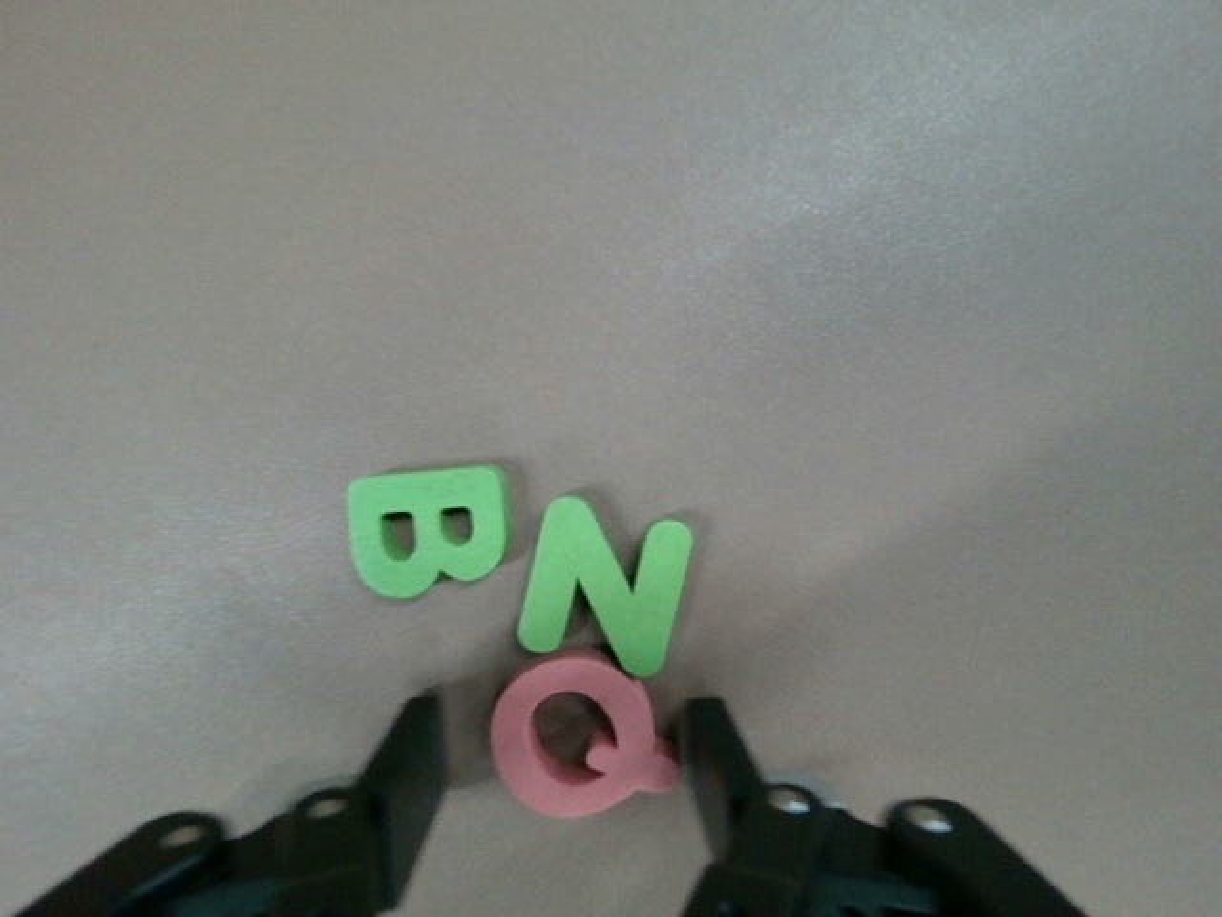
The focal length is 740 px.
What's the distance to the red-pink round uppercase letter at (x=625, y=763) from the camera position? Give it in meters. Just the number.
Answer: 0.147
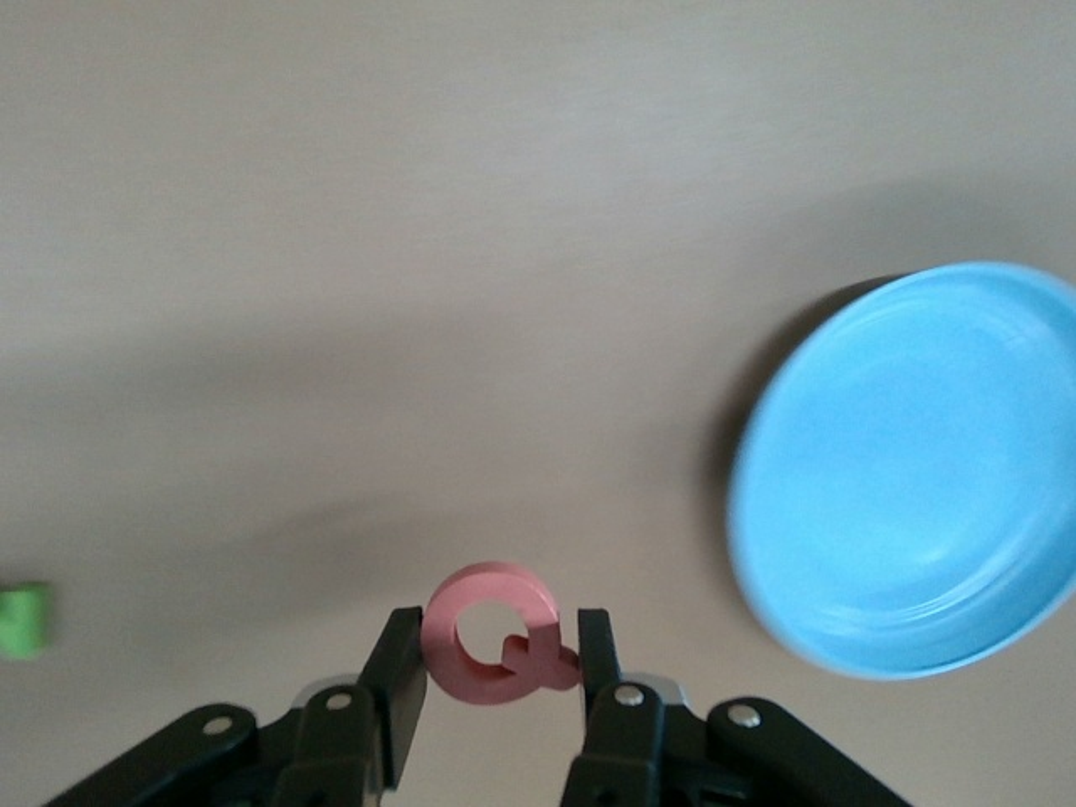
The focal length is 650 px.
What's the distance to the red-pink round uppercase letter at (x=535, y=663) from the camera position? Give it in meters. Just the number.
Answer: 0.149
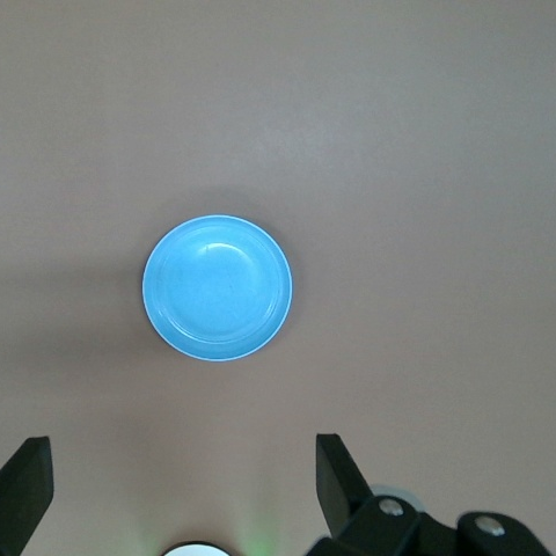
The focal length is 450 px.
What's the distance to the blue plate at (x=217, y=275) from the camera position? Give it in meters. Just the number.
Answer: 0.612
